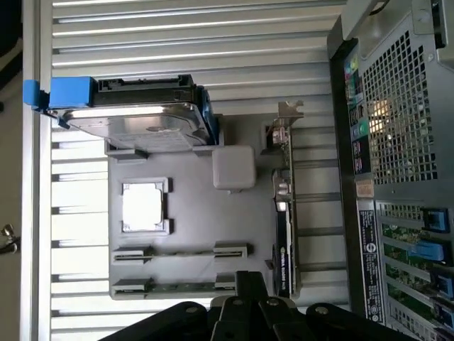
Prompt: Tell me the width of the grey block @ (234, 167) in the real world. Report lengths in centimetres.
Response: I'd say 2.9 centimetres.

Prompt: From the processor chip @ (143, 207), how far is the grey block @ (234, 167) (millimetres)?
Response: Best guess: 164 millimetres.

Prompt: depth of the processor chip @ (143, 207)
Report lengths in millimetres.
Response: It's about 309 millimetres away.

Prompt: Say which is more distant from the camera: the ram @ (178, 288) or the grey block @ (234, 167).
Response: I think the ram.

